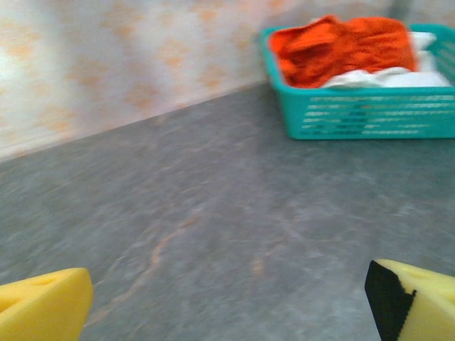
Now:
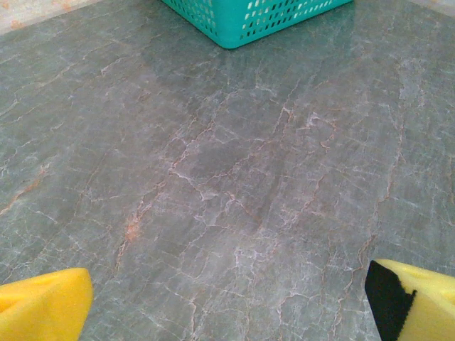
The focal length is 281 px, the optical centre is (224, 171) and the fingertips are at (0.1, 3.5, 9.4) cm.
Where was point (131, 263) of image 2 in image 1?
[256, 292]
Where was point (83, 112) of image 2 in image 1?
[224, 174]
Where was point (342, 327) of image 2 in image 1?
out of view
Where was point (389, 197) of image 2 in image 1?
out of view
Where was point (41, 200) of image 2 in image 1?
[195, 233]
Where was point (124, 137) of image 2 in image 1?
[253, 197]
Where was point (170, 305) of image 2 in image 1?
[283, 330]
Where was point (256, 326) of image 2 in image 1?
out of view
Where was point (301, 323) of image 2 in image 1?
out of view
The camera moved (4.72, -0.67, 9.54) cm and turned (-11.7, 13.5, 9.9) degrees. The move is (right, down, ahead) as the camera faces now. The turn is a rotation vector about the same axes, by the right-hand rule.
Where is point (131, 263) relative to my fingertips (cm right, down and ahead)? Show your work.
Match in image 1: (256, 292)
Lens distortion: small
Without the rotation = (256, 292) rotated by (11.7, -13.5, -9.9) degrees = (204, 227)
Disparity in x = 204 - 131 = 73 px
Pixels from centre = 204 - 224 = -20 px
Depth = (focal length * move right - pixels from centre * move ahead) / disparity = (281 * 4.72 - (-20) * 9.54) / 73 = (1326.32 - (-190.8)) / 73 = 1517.12 / 73 = 20.8 cm
Right of the camera = (x - centre x) * depth / focal length = (131 - 224) * 20.8 / 281 = -6.9 cm
Down from the camera = (y - centre y) * depth / focal length = (263 - 171) * 20.8 / 281 = 6.8 cm
From the fingertips = (right, down, depth) - fingertips = (-6.9, 6.8, 20.8) - (0.1, 3.5, 9.4) = (-7.0, 3.3, 11.4) cm
Is that point where the fingertips would close? no
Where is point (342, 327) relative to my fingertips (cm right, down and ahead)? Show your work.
Match in image 1: out of view, so can't triangulate
Depth ~ 18.5 cm
Right of the camera ~ 7.9 cm
Down from the camera ~ 10.5 cm
From the fingertips = (right, down, depth) - fingertips = (7.9, 10.5, 18.5) - (0.1, 3.5, 9.4) = (7.8, 7.0, 9.1) cm
Is that point where the fingertips would close? no
